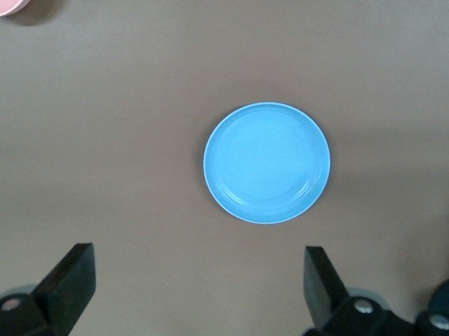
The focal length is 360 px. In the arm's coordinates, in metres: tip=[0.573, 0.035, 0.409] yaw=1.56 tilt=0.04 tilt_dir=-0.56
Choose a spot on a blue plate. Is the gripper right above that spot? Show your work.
Blue plate: at (267, 163)
Where the gripper would land: (222, 125)
Offset right in the picture ≈ 0.073 m
Offset up in the picture ≈ -0.064 m
Picture right, in the arm's axes = (cos(yaw), sin(yaw)) = (cos(1.56), sin(1.56)) = (0.011, 1.000)
Picture up, in the arm's axes = (-sin(yaw), cos(yaw)) = (-1.000, 0.011)
Move = offset right · picture right + offset up · picture up = 0.073 · (0.011, 1.000) + (-0.064) · (-1.000, 0.011) = (0.065, 0.072) m
Goal = tip + move = (0.573, 0.035) + (0.065, 0.072) = (0.638, 0.107) m
Distance to move = √(0.065² + 0.072²) = 0.097 m
Lined up (within 0.02 m)? 0.097 ≥ 0.02, so no
